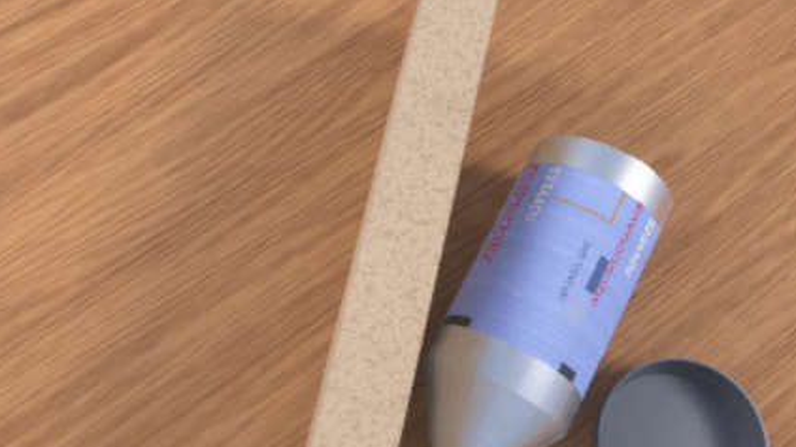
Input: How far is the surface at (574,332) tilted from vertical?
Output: 66°.
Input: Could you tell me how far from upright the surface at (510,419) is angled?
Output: 56°.
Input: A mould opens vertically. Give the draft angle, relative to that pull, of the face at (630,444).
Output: 90°.
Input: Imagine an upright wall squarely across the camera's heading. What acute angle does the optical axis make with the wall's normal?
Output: 72°.
